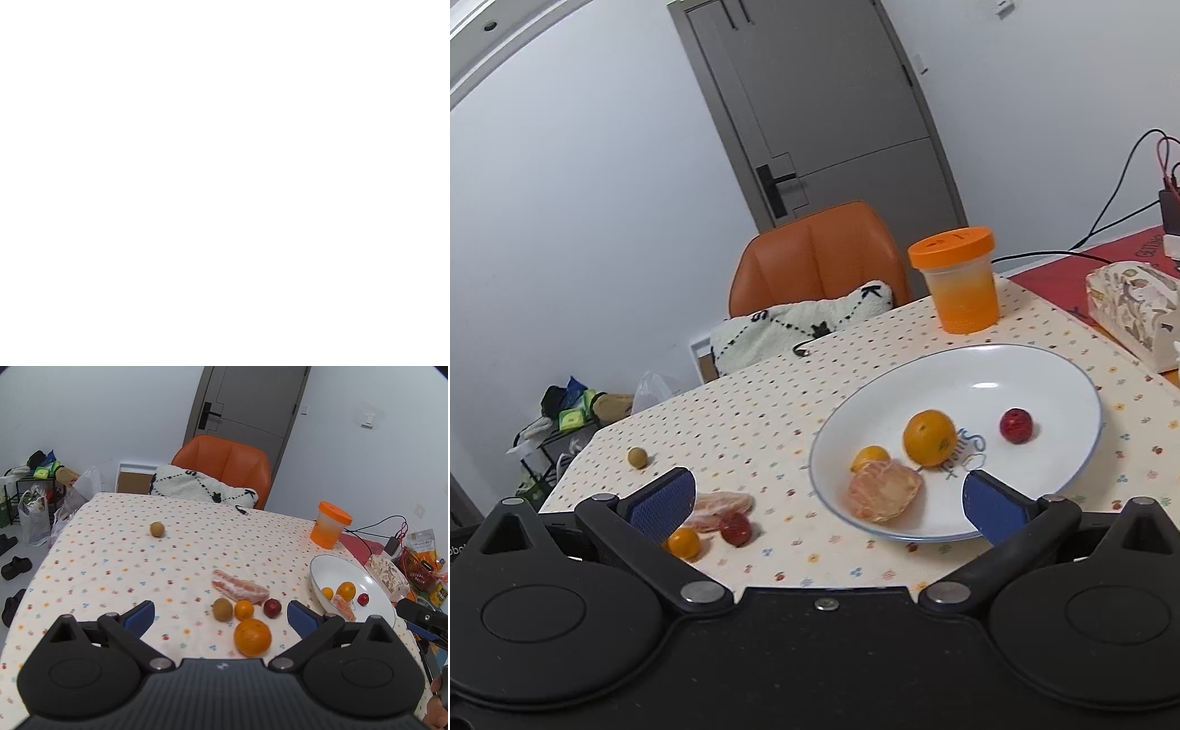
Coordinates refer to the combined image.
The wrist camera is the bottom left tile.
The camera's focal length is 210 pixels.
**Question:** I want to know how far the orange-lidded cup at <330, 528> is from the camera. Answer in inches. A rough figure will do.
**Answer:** 19 in

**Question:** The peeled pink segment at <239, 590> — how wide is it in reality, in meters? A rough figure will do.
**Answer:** 0.03 m

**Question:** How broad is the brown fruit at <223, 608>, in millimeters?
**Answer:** 25 mm

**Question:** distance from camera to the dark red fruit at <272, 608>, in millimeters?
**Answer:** 265 mm

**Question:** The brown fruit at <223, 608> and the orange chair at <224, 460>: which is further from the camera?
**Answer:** the orange chair

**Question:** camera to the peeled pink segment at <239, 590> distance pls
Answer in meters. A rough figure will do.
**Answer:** 0.28 m

